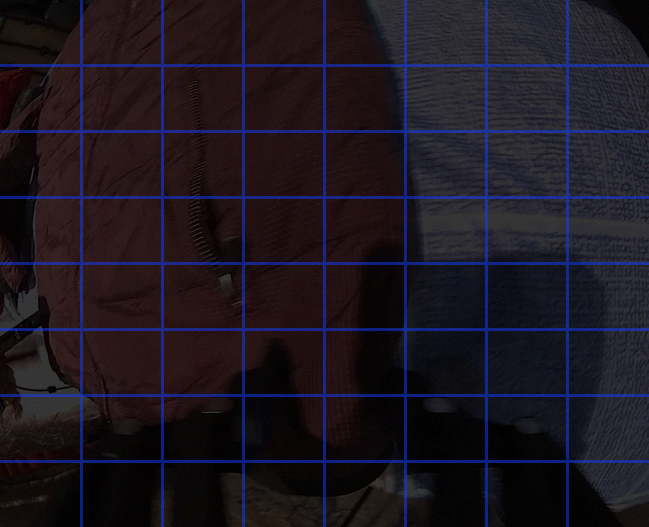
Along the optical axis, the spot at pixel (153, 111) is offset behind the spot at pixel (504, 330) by 6.0 centimetres.
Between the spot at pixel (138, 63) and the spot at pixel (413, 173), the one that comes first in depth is the spot at pixel (413, 173).
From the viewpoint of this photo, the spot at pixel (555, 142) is 9.9 centimetres away.
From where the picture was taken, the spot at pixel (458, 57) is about 11.2 centimetres away.
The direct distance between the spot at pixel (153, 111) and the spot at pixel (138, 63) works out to 7.9 centimetres.
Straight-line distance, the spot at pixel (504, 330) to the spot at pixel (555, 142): 8.5 centimetres.
